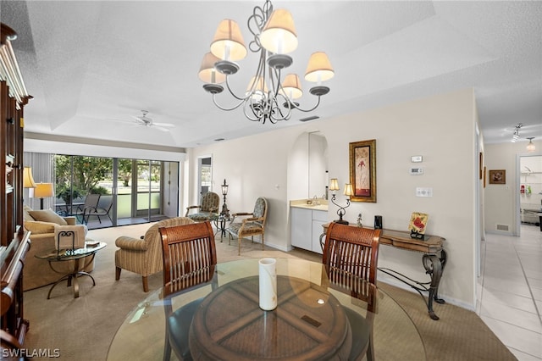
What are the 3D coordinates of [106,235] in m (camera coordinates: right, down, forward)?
(-4.14, 1.37, 5.82)

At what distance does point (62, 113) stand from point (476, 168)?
633 centimetres

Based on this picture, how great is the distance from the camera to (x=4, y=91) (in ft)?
4.95

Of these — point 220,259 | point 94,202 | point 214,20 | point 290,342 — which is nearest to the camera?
point 290,342

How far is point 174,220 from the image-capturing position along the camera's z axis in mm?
2953

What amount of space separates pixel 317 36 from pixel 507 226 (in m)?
7.13

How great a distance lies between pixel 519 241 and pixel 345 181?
4.89m

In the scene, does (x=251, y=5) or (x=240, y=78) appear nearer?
(x=251, y=5)

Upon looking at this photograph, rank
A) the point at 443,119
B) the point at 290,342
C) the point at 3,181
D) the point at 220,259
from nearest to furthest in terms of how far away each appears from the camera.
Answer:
the point at 290,342, the point at 3,181, the point at 443,119, the point at 220,259

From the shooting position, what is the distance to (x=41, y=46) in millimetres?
1909

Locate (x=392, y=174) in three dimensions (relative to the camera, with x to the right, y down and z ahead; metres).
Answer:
(1.67, -0.08, 3.19)

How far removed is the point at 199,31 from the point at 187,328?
88.2 inches

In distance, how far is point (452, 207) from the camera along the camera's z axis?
2.70m

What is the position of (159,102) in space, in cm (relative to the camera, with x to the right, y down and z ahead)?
(-181, -128, 377)

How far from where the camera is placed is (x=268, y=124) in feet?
14.9

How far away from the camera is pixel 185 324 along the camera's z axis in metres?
1.36

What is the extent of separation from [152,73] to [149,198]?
5.72m

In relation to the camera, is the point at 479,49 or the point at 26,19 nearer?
the point at 26,19

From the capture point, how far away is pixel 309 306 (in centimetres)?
140

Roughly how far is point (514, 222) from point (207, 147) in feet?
27.2

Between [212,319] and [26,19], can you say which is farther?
[26,19]

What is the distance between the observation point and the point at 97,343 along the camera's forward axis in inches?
78.5

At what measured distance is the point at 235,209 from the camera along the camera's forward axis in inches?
235
